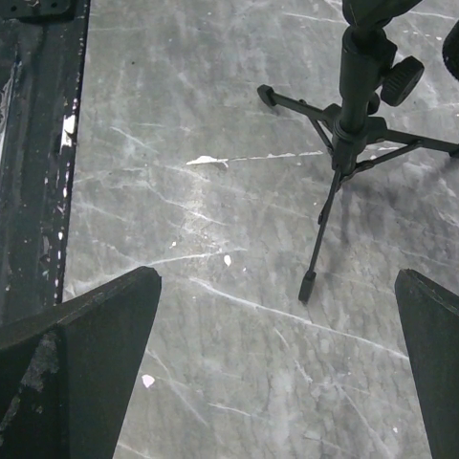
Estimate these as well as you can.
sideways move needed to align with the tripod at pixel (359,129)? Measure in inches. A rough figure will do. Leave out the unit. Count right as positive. +2
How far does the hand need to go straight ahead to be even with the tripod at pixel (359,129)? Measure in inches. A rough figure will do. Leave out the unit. 5
